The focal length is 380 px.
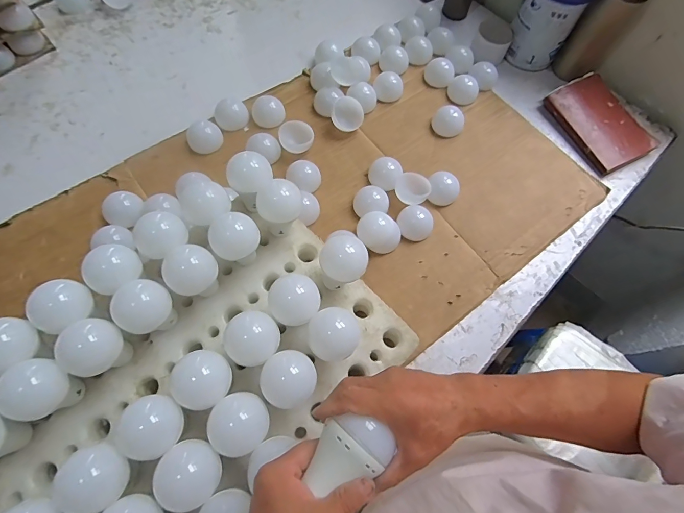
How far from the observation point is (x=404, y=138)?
0.777 metres

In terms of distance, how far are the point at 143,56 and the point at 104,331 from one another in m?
0.657

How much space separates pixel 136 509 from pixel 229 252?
294mm

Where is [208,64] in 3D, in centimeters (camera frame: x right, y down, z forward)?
(-29.2, -42.4, 82.9)

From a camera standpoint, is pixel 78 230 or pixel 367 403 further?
pixel 78 230

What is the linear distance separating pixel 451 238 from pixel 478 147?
0.211 m

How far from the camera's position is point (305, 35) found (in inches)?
34.68

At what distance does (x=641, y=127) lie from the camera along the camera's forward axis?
0.773 metres

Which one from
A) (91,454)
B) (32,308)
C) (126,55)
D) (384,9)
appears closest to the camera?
(91,454)

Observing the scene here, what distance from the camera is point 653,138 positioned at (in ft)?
2.494

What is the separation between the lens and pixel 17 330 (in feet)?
1.501

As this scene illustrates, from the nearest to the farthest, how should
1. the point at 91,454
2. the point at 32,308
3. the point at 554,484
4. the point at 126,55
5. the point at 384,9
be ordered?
the point at 554,484 < the point at 91,454 < the point at 32,308 < the point at 126,55 < the point at 384,9

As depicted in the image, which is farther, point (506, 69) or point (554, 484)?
point (506, 69)

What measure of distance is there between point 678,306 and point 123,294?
1.179 meters

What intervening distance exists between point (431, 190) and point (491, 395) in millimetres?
425

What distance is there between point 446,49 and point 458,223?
433 mm

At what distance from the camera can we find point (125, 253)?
0.502 m

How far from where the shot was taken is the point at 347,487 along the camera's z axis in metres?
0.311

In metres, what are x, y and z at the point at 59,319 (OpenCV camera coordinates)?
(-0.337, 0.074, 0.459)

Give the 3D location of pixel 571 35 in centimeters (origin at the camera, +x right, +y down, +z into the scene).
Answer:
(49.2, -47.3, 78.1)

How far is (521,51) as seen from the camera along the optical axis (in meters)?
0.825

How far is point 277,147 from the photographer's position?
0.726 m

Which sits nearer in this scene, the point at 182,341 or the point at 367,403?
the point at 367,403
